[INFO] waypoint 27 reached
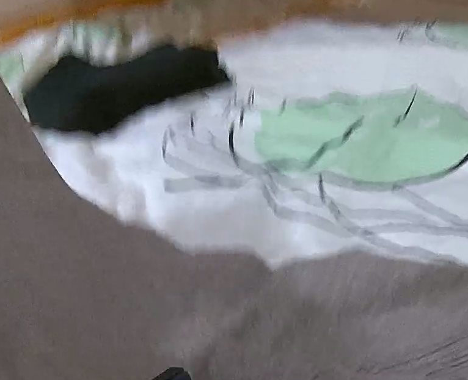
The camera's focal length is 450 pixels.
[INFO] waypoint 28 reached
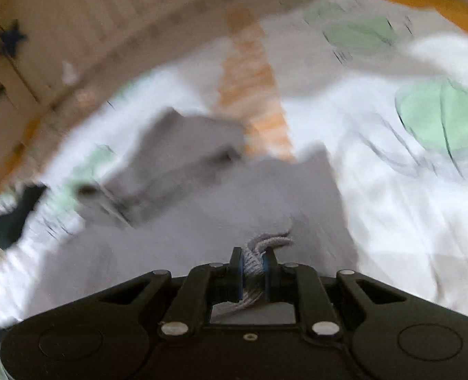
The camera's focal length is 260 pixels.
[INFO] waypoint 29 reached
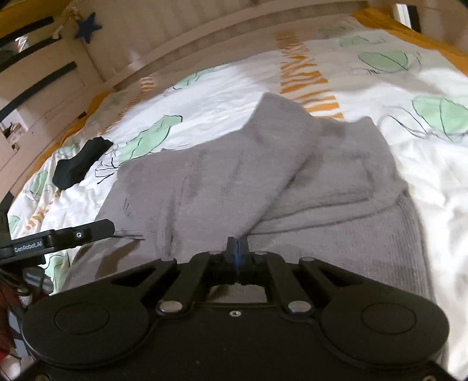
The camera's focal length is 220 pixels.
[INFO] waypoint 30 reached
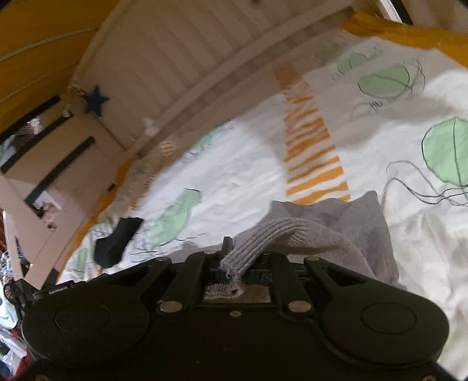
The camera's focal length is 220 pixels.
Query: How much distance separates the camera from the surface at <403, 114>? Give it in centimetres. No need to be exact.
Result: 25
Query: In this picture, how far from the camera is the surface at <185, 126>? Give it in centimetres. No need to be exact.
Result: 128
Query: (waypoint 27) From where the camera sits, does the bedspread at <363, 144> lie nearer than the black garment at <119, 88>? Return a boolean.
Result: true
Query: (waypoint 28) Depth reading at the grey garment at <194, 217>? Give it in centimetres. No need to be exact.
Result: 23
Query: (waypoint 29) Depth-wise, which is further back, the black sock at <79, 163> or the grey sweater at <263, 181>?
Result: black sock
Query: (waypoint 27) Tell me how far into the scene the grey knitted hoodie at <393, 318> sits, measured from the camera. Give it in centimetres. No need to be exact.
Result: 17
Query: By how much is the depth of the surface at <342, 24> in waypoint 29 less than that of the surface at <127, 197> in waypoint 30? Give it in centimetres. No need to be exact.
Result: 41
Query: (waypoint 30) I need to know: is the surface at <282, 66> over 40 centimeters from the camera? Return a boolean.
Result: true
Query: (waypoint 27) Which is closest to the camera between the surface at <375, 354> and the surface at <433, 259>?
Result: surface at <375, 354>
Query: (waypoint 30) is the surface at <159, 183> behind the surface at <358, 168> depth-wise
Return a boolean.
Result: true
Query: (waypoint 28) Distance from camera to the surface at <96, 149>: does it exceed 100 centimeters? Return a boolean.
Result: false
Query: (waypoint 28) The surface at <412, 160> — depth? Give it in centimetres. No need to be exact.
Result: 16
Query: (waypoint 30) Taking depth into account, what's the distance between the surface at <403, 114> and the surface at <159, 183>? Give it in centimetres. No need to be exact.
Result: 96
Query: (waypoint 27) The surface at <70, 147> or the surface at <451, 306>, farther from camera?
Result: surface at <70, 147>
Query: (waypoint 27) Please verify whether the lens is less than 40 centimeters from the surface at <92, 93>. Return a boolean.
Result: false
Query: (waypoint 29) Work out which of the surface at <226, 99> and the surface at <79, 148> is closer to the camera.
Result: surface at <226, 99>
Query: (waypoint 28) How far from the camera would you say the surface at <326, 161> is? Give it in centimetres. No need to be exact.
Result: 20
